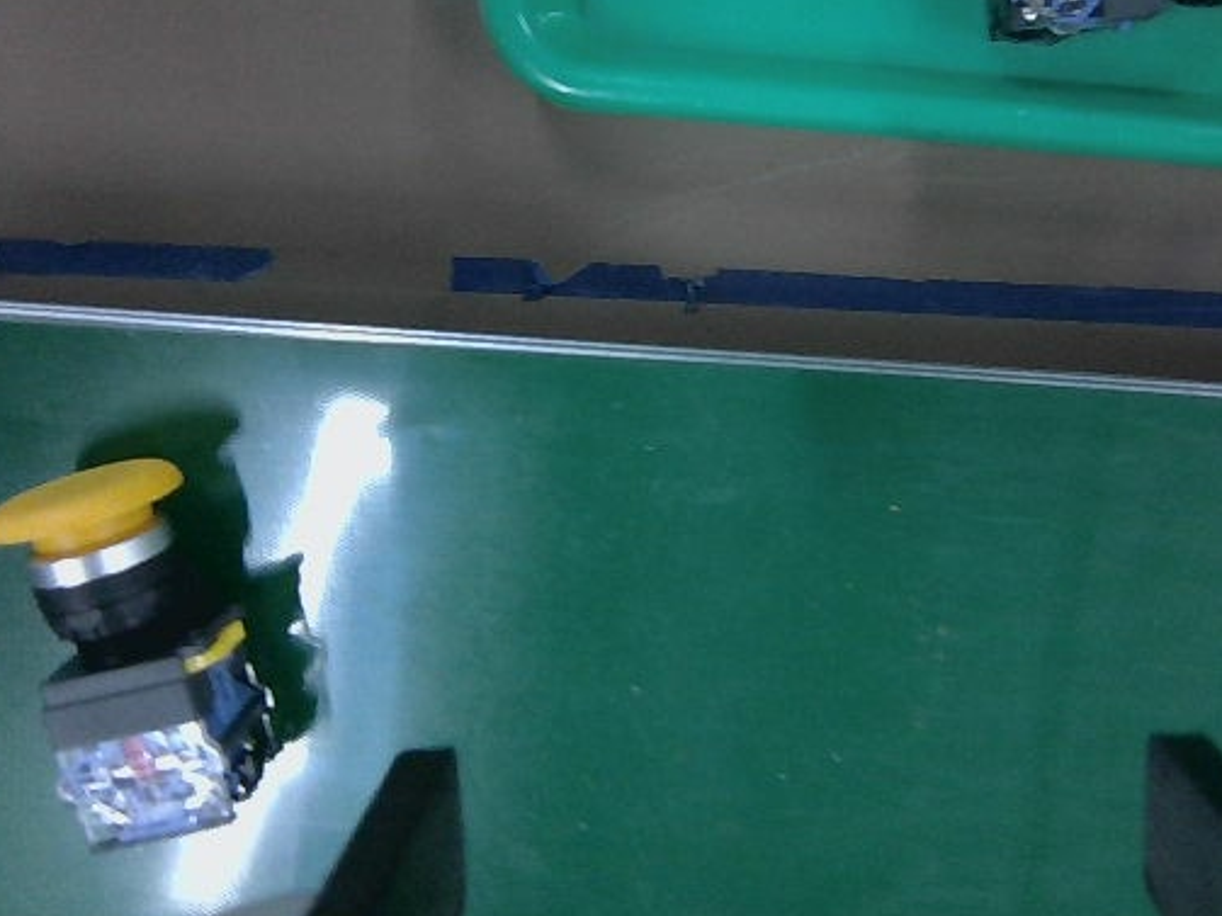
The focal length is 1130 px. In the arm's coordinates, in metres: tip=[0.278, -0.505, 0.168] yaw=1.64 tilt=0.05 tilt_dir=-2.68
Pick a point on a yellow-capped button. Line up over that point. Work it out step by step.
Yellow-capped button: pixel (71, 516)
Where the gripper would land: (773, 582)
Offset right in the picture ~ -0.148 m
Offset up in the picture ~ 0.023 m
Picture right, in the arm's axes = (cos(yaw), sin(yaw)) = (cos(1.64), sin(1.64)) = (-0.069, 0.998)
Picture up, in the arm's axes = (-sin(yaw), cos(yaw)) = (-0.998, -0.069)
Move = offset right * picture right + offset up * picture up = -0.148 * (-0.069, 0.998) + 0.023 * (-0.998, -0.069) = (-0.013, -0.149) m
Target = tip + move = (0.278, -0.505) + (-0.013, -0.149) = (0.265, -0.654) m
Distance to move = sqrt((-0.013)**2 + (-0.149)**2) = 0.150 m
Lined up to begin with (within 0.02 m)? 0.150 >= 0.02, so no
